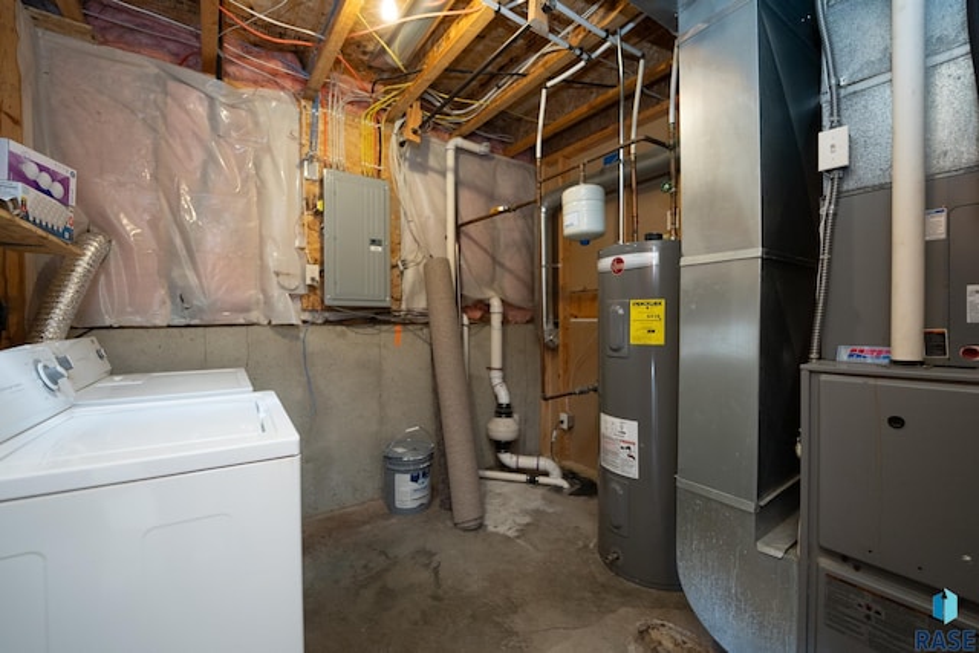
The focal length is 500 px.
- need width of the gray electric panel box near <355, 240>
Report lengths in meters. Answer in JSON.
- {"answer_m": 0.345}
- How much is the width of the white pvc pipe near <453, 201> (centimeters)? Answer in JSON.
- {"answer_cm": 6.5}
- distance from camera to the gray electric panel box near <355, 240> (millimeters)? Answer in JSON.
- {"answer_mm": 2636}
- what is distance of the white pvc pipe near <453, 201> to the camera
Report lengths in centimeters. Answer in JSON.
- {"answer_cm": 303.3}
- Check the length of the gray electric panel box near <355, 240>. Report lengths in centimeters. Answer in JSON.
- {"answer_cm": 68.3}
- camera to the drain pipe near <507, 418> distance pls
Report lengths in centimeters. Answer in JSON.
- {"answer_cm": 313.0}
